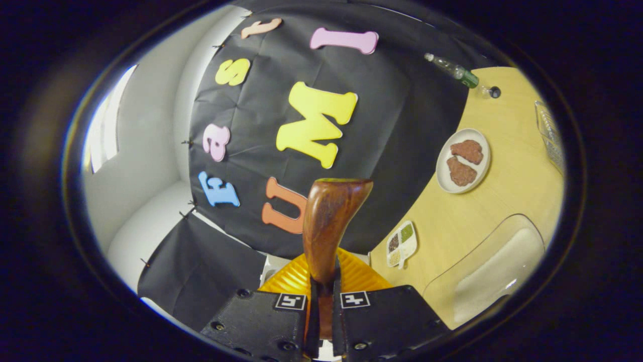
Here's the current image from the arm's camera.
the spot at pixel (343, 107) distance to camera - 56.4 cm
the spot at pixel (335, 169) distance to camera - 67.9 cm
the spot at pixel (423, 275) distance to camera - 31.8 cm
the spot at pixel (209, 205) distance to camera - 100.6 cm
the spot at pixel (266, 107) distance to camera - 65.1 cm
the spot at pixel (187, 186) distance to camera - 109.0 cm
